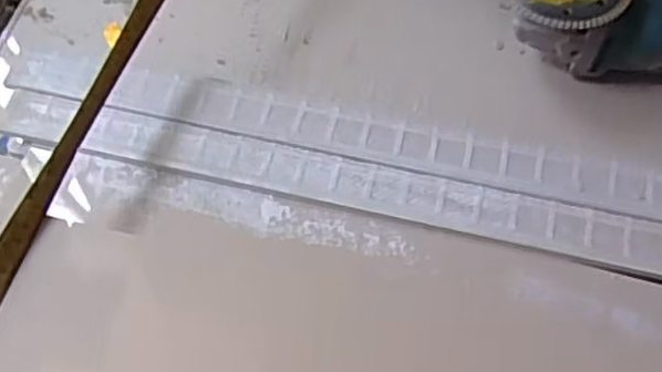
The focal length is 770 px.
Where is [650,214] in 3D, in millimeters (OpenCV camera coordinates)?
(208, 19, 521)

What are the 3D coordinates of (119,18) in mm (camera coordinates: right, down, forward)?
(-183, -144, 659)

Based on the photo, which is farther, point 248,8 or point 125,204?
point 248,8

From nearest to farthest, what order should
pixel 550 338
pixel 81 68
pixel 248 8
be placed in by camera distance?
pixel 550 338 < pixel 81 68 < pixel 248 8

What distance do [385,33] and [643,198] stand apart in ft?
0.807

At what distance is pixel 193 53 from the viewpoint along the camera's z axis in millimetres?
632

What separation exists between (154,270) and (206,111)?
12.4 centimetres

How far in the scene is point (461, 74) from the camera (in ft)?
2.044

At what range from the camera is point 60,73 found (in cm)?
56.8

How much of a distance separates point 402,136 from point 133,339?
0.232 m

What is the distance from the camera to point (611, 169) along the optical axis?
53.6 cm

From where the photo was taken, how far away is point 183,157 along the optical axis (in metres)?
0.534

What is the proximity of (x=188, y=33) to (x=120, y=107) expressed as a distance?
120 mm

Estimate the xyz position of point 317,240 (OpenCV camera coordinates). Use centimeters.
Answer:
(-1.0, 3.7, 51.6)

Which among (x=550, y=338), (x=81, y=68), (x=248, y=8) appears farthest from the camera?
(x=248, y=8)

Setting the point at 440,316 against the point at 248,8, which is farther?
the point at 248,8

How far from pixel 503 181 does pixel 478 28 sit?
17.2 centimetres

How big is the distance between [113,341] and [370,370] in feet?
0.572

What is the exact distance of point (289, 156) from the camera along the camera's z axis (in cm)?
53.9

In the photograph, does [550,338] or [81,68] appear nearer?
[550,338]

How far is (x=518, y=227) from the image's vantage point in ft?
1.685

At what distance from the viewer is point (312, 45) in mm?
646

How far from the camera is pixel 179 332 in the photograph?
1.685 feet
